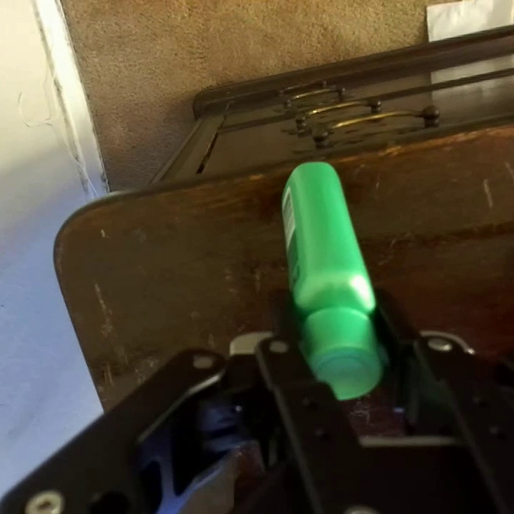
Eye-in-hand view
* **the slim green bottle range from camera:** 0.172 meters
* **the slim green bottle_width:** 0.024 meters
